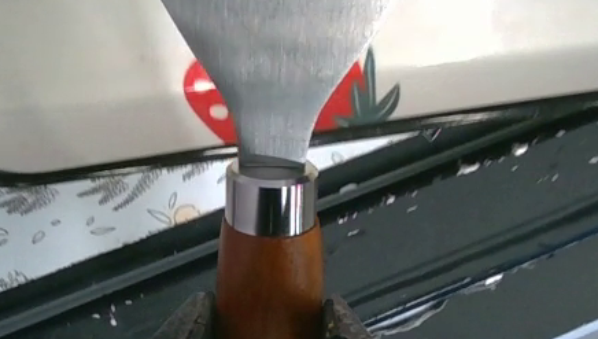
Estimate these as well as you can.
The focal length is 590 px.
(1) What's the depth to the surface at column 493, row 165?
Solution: Close to 269 mm.
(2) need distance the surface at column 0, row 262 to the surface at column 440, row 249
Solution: roughly 190 mm
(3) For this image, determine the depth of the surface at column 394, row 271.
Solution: Somewhere near 275 mm.
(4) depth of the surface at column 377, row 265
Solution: About 271 mm.
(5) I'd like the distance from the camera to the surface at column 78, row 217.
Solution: Depth: 221 mm.
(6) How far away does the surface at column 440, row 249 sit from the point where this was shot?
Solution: About 278 mm from the camera.
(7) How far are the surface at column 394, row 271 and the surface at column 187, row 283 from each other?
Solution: That's roughly 97 mm.
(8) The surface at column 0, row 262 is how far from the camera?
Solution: Its depth is about 218 mm.
